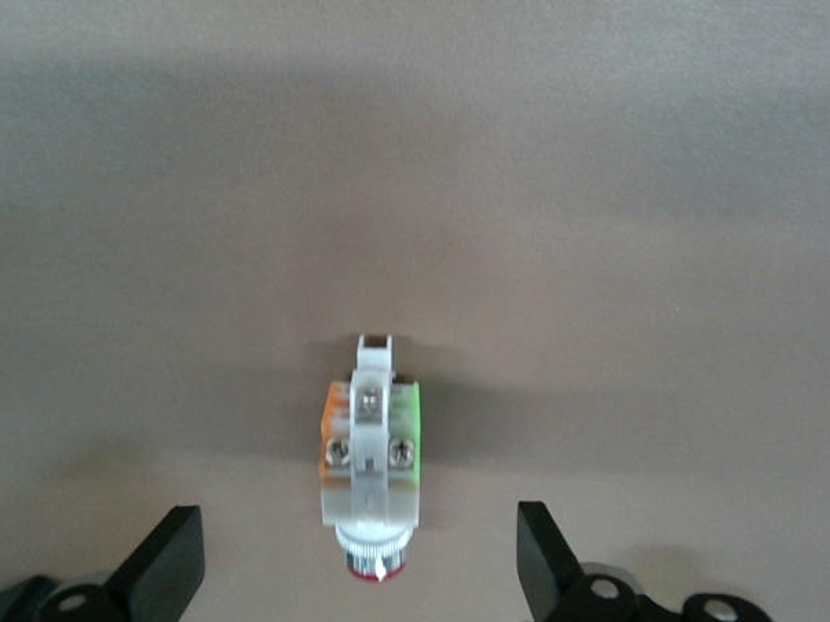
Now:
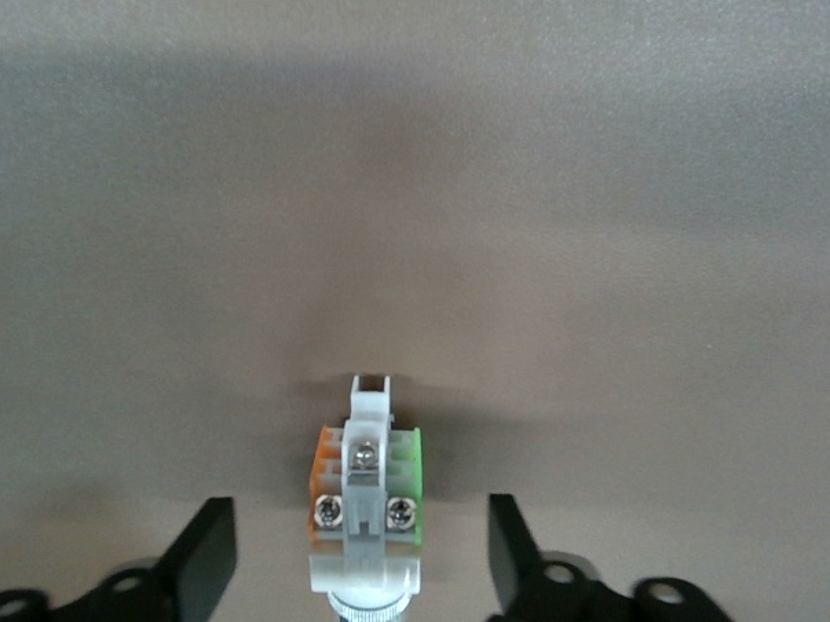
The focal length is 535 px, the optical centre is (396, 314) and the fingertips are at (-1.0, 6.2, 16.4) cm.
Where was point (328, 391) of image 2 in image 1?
[336, 351]
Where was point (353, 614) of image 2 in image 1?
[358, 548]
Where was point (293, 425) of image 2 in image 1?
[305, 381]
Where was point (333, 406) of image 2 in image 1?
[341, 363]
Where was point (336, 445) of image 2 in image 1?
[344, 396]
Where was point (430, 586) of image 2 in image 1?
[429, 534]
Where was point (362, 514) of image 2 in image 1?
[368, 452]
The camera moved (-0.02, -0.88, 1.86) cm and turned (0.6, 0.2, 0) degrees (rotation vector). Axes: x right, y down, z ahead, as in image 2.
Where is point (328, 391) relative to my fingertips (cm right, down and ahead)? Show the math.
Match in image 1: (336, 351)
Lens distortion: small
Corrected for the turn = (336, 351) rotated by (-0.6, -0.2, 0) degrees = (334, 357)
Shift in y = 357 - 391 = -34 px
Pixels from centre = 357 - 314 = 43 px
Depth = (focal length * move down - pixels from centre * move ahead) / shift = (535 * (-0.88) - 43 * 1.86) / (-34) = (-470.8 - 79.98) / (-34) = -550.78 / (-34) = 16.2 cm
Right of the camera = (x - centre x) * depth / focal length = (328 - 396) * 16.2 / 535 = -2.1 cm
Down from the camera = (y - centre y) * depth / focal length = (391 - 314) * 16.2 / 535 = 2.3 cm
Offset = (right, down, depth) - fingertips = (-2.1, 2.3, 16.2) - (-1.0, 6.2, 16.4) = (-1.1, -3.9, -0.2) cm
Between the fingers? no
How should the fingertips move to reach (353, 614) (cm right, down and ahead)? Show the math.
Match in image 1: (358, 548)
Lens distortion: small
Corrected for the turn = (358, 548) rotated by (-0.6, -0.2, 0) degrees = (356, 555)
Shift in y = 555 - 614 = -59 px
Pixels from centre = 555 - 314 = 241 px
Depth = (focal length * move down - pixels from centre * move ahead) / shift = (535 * (-0.88) - 241 * 1.86) / (-59) = (-470.8 - 448.26) / (-59) = -919.06 / (-59) = 15.6 cm
Right of the camera = (x - centre x) * depth / focal length = (353 - 396) * 15.6 / 535 = -1.3 cm
Down from the camera = (y - centre y) * depth / focal length = (614 - 314) * 15.6 / 535 = 8.7 cm
Offset = (right, down, depth) - fingertips = (-1.3, 8.7, 15.6) - (-1.0, 6.2, 16.4) = (-0.3, 2.5, -0.8) cm
Between the fingers? no
